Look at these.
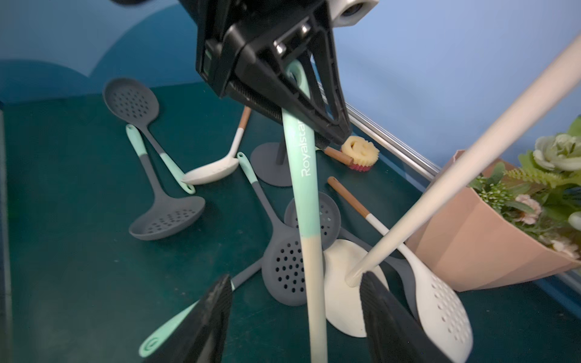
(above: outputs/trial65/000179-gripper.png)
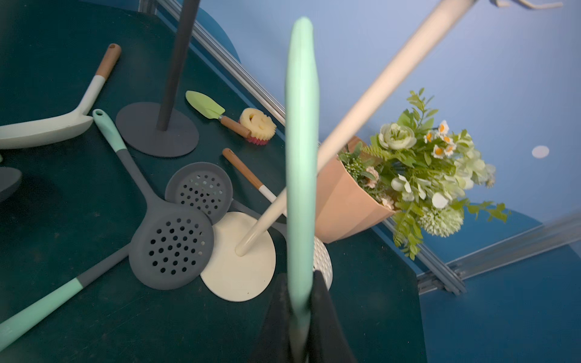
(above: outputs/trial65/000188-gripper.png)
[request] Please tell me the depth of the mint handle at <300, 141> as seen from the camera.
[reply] about 63mm
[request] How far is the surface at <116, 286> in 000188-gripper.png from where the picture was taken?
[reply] about 244mm
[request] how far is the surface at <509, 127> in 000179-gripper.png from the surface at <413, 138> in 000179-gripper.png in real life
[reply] about 438mm
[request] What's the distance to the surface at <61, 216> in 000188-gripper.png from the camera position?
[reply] about 252mm
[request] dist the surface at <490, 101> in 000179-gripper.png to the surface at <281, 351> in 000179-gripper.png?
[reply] about 580mm
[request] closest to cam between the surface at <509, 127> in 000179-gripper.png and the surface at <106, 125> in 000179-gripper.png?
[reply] the surface at <509, 127> in 000179-gripper.png
